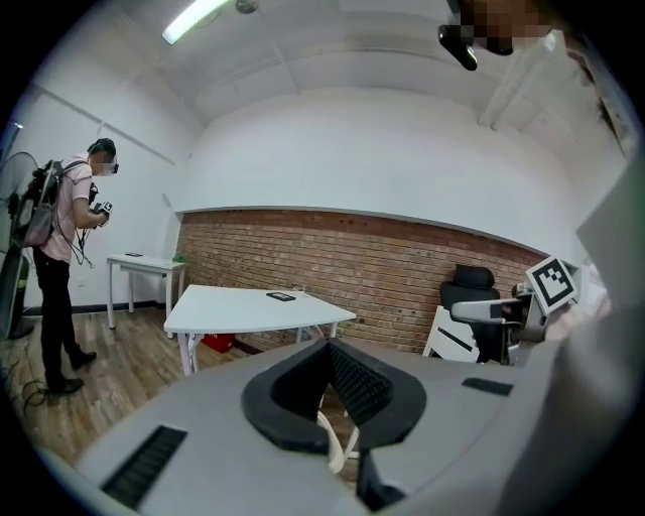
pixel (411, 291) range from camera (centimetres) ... 105
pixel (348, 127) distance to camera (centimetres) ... 112
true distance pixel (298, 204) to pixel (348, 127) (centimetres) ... 88
